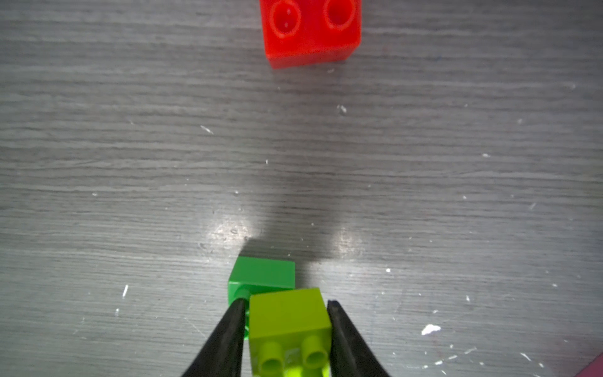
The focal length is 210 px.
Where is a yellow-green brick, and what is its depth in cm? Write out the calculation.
Pixel: (289, 316)
Endpoints: (249, 334), (331, 331)
Size in pixels = sqrt((331 - 249)^2 + (334 - 331)^2) = 82 px
Physical size ≈ 3.0 cm
Distance from the camera = focal length * physical size / size in pixels = 210 * 3.0 / 82 = 7.7 cm
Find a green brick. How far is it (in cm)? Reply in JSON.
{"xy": [263, 272], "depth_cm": 10.4}
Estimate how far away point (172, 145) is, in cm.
9.9
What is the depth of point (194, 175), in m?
0.10
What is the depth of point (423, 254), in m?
0.11
